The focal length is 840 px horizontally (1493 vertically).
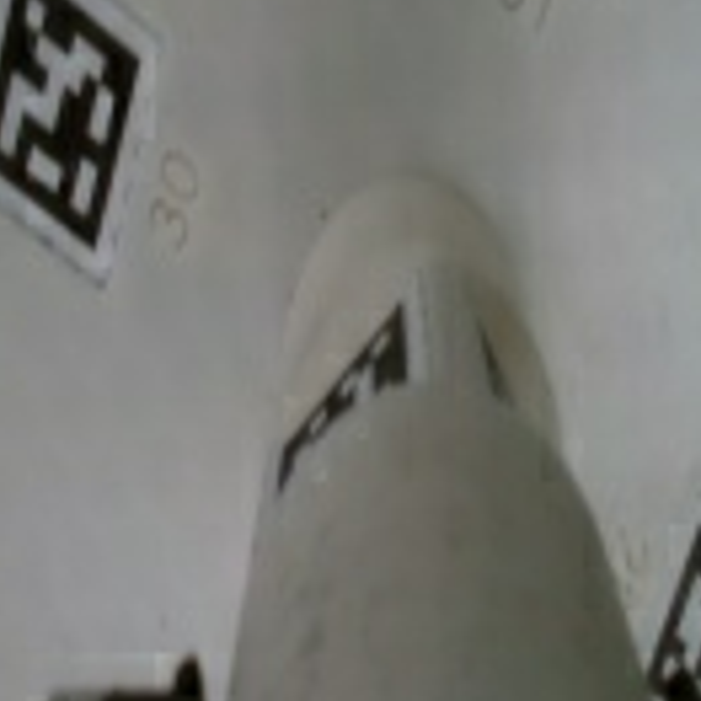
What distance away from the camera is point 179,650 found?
5.97 inches

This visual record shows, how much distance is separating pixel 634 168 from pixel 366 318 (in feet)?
0.179

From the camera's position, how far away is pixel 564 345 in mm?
140

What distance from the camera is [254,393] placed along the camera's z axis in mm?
143

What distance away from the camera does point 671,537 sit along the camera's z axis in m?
0.146

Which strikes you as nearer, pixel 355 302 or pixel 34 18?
pixel 355 302

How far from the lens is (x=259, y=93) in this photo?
5.29 inches

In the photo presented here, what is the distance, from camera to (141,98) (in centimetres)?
13.5

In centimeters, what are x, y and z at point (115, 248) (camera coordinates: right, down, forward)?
(-3.8, -0.9, 13.9)

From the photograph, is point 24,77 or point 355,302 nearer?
point 355,302

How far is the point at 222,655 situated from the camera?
0.152 m

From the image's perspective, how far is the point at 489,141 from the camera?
135 mm

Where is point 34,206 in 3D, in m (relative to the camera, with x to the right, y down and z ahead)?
(-0.051, -0.013, 0.138)

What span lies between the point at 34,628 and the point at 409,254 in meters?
0.079

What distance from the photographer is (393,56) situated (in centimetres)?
13.3

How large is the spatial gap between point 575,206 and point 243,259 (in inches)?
2.15

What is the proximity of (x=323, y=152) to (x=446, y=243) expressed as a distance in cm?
2.2

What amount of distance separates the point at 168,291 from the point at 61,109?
0.023m

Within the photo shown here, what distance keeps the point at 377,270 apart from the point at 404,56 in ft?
0.094

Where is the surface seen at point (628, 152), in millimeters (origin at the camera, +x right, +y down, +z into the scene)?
(45, -18, 135)
